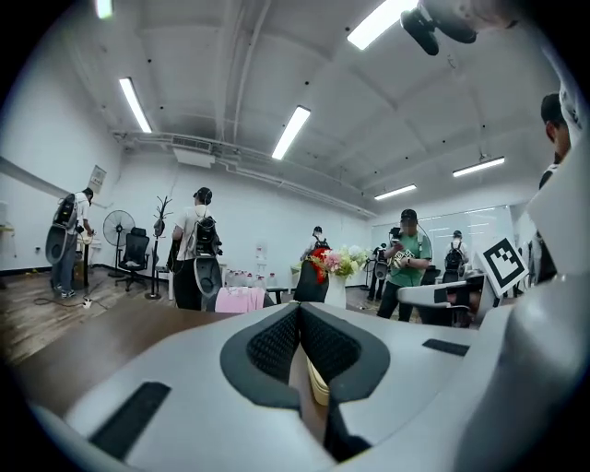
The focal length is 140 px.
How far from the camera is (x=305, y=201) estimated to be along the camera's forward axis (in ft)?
13.271

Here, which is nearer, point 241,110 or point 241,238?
point 241,110

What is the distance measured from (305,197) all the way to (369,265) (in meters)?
3.264

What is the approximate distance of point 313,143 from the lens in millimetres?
3048

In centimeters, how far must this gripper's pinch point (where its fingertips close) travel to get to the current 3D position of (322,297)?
139.2

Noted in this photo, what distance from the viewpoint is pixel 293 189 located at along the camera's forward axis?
3517mm

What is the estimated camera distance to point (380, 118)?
6.629 feet

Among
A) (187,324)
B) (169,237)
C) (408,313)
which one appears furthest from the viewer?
(169,237)

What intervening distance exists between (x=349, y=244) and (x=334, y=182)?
215.4 centimetres

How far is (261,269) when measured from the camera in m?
3.148

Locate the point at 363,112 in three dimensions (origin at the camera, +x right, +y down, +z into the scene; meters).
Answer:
(1.292, -2.354, 1.988)

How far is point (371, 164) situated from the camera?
3463 millimetres

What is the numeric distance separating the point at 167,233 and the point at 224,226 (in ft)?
4.375

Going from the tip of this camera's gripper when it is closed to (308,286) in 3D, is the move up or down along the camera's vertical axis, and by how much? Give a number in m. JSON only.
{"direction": "down", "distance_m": 0.530}

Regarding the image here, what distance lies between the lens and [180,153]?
7.184 feet

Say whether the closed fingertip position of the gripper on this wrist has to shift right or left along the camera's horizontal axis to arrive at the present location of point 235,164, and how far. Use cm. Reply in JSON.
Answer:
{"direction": "left", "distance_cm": 133.3}

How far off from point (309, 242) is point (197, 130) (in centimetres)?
392.9

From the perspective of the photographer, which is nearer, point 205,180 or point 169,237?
point 169,237

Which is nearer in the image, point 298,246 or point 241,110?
point 241,110

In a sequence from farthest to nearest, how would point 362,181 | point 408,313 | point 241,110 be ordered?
point 362,181, point 241,110, point 408,313

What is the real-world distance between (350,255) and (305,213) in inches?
140.13

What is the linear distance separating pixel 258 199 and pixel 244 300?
3027mm

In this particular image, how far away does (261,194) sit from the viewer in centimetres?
349.5

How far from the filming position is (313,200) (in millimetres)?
4180

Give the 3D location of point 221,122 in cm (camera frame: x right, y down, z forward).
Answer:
(-136.8, -208.0, 196.5)

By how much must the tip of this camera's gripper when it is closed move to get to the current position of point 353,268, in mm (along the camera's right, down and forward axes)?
(201, 70, 367)

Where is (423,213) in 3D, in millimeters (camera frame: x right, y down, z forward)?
(3918, -660, 3373)
